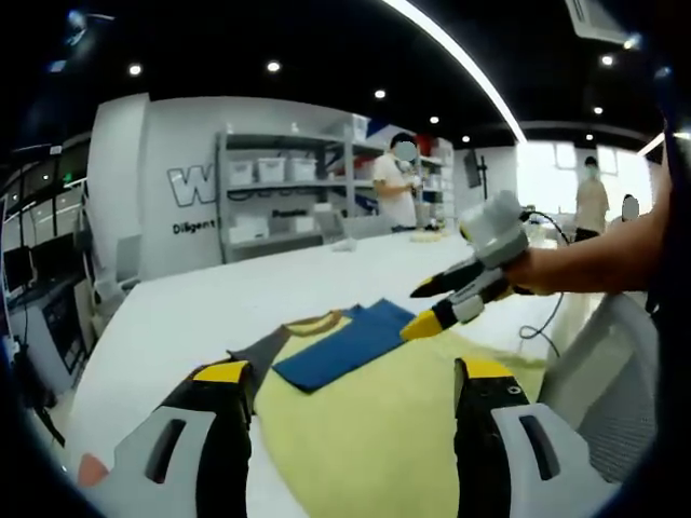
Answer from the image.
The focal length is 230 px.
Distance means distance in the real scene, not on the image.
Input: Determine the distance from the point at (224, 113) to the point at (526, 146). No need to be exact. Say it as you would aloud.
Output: Six hundred twelve centimetres.
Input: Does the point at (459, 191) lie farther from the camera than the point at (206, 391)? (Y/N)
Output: Y.
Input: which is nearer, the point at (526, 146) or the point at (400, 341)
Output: The point at (400, 341).
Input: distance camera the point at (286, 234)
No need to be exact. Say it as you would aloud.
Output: Two hundred thirty-five centimetres.
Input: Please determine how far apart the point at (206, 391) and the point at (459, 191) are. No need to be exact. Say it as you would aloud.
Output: Five hundred ninety centimetres.
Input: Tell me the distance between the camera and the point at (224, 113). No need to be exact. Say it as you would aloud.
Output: Two hundred nine centimetres.
